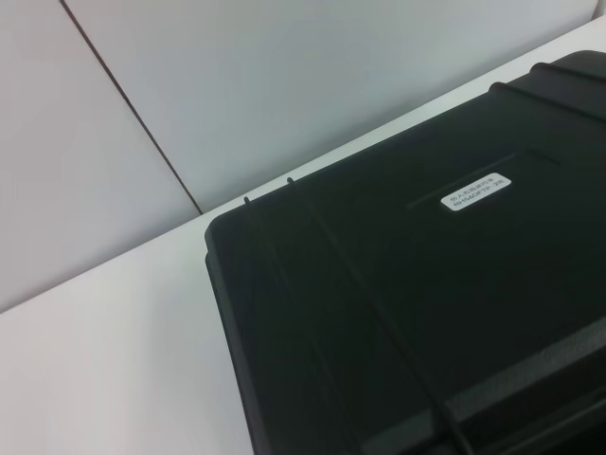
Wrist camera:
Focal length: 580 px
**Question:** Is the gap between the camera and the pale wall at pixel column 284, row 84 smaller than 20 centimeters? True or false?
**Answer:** False

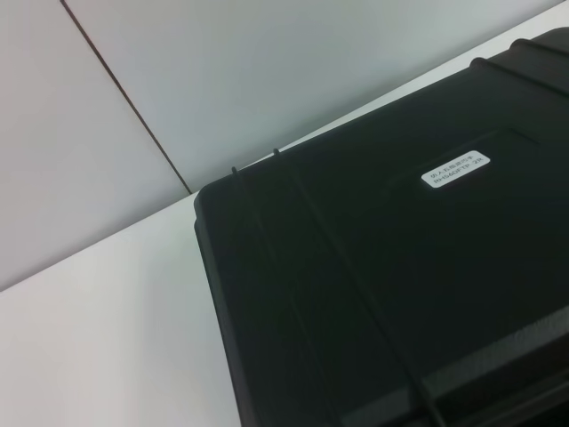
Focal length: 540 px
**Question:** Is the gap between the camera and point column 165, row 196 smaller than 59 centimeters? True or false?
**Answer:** True

